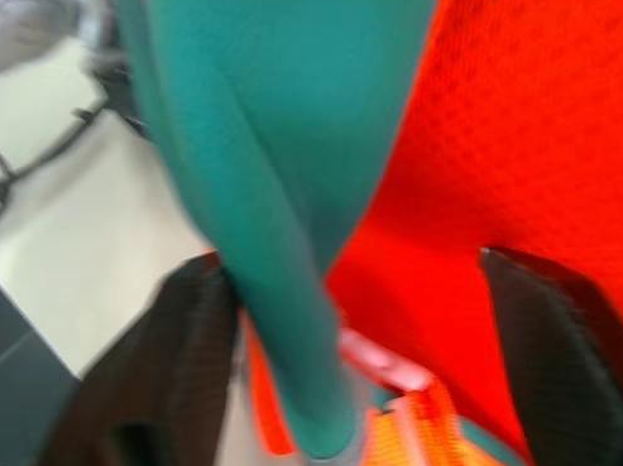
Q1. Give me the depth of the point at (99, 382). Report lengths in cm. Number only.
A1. 6.4

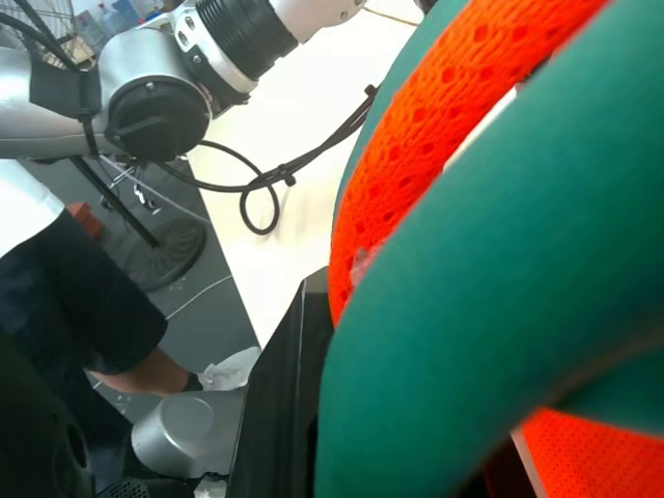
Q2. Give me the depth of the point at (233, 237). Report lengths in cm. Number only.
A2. 38.0

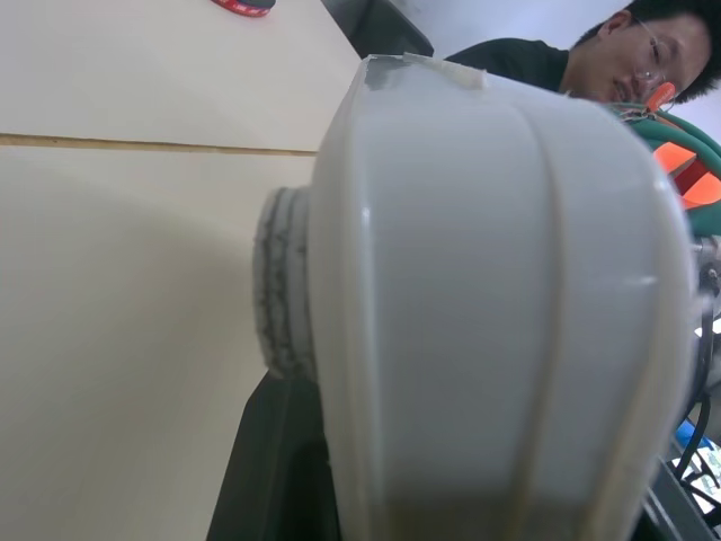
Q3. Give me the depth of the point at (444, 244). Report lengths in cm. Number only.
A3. 5.6

